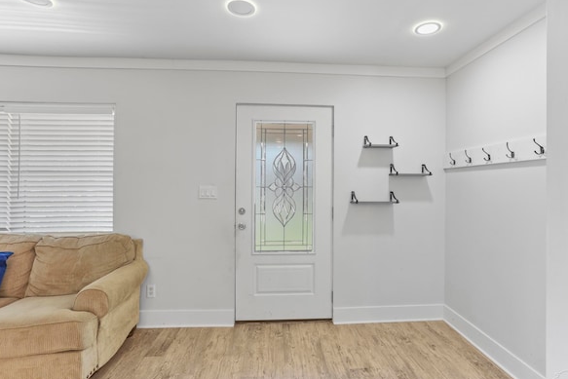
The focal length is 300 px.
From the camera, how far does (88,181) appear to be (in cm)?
283

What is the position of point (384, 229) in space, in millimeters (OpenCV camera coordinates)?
(960, 382, 2860)

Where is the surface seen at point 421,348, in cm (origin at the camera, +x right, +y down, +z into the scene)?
(109, 126, 235)

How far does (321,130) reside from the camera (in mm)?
2881

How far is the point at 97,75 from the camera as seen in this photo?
2.81 meters

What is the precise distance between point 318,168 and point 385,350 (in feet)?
5.34

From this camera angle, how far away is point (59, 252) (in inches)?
94.4

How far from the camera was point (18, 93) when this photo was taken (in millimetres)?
2777

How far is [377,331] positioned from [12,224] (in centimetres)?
338

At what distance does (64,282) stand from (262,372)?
1610 mm

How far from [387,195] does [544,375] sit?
1.64 metres

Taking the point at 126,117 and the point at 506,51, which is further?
the point at 126,117

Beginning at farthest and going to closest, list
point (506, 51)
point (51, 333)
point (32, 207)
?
point (32, 207)
point (506, 51)
point (51, 333)

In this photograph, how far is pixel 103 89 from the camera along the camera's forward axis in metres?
2.81

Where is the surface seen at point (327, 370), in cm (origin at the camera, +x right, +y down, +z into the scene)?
(31, 126, 208)

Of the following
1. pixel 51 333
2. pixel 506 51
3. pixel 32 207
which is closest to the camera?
pixel 51 333

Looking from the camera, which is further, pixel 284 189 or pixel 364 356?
pixel 284 189

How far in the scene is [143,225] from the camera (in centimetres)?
280

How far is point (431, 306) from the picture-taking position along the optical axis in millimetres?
2863

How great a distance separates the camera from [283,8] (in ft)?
6.47

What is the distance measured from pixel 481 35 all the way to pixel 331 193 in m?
1.69

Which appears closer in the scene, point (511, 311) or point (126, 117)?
point (511, 311)

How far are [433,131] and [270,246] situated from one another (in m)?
1.91
